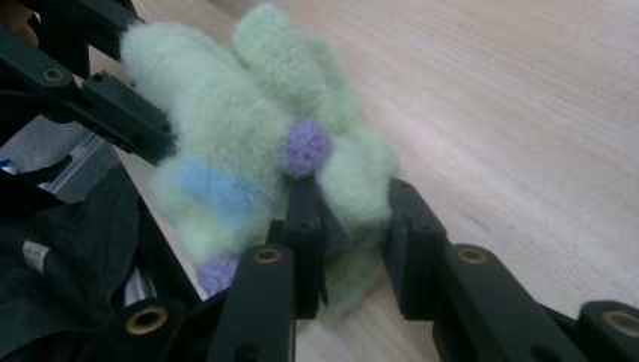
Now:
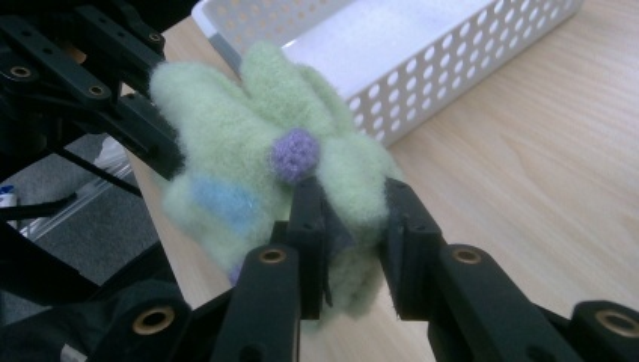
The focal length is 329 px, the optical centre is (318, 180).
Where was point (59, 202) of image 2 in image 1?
[56, 166]
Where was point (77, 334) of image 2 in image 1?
[41, 233]
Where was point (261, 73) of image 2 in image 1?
moved
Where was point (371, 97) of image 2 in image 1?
out of view
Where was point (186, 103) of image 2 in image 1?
moved
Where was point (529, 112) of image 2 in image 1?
out of view
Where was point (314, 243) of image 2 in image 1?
on the gripper
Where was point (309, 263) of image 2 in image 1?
on the gripper
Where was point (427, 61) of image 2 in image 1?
out of view
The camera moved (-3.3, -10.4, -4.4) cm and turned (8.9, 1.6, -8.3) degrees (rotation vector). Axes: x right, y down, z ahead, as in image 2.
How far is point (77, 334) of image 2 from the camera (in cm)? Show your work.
Match in image 1: (41, 233)
Lens distortion: small
Without the rotation = (41, 233) rotated by (-8.9, -1.6, 8.3) degrees = (8, 245)
Parallax in y = 245 − 334 = -89 px
Pixels from centre = 245 − 180 = 65 px
Depth = (focal length × move down − pixels from centre × move ahead) / parallax = (329 × (-10.4) − 65 × (-4.4)) / (-89) = (-3421.6 − (-286)) / (-89) = -3135.6 / (-89) = 35.2 cm
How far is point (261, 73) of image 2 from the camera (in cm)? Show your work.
Match in image 1: it moved, so can't triangulate
Estimated depth ≈ 10.0 cm
